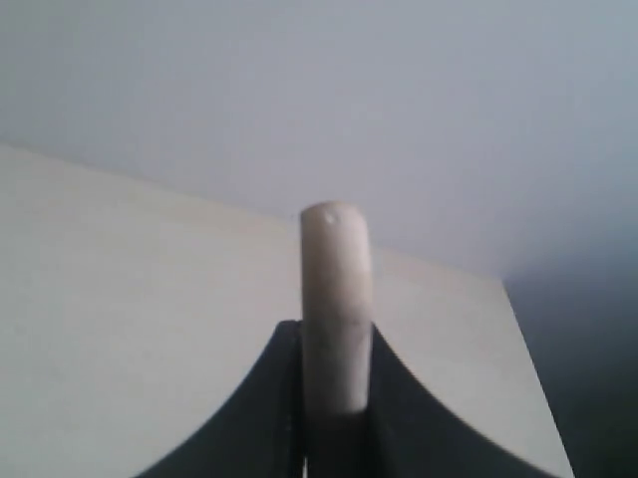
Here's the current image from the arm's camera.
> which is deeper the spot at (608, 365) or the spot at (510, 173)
the spot at (608, 365)
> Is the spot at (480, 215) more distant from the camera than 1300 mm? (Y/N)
N
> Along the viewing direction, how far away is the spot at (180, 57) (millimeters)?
about 466 mm
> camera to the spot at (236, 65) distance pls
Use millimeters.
about 475 mm
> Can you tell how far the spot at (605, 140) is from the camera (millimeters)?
about 558 mm
